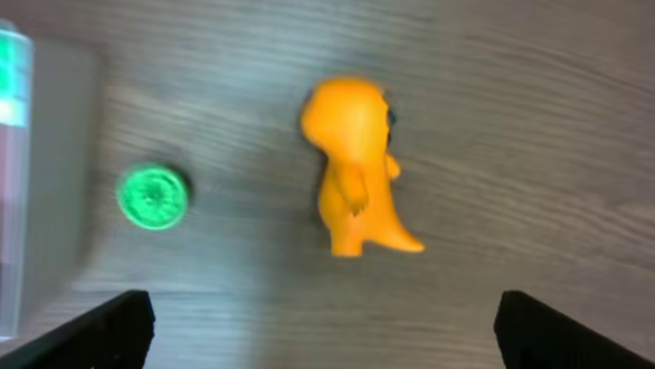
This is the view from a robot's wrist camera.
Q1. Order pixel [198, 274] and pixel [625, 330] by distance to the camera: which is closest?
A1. pixel [198, 274]

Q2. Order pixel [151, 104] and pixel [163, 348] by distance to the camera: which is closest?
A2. pixel [151, 104]

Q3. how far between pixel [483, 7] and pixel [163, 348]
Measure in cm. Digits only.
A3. 44

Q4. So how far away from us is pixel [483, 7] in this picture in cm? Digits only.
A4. 32

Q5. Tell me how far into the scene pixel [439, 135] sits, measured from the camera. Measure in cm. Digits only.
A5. 34

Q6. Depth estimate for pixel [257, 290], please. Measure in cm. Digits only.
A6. 35

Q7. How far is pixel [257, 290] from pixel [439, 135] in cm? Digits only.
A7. 23

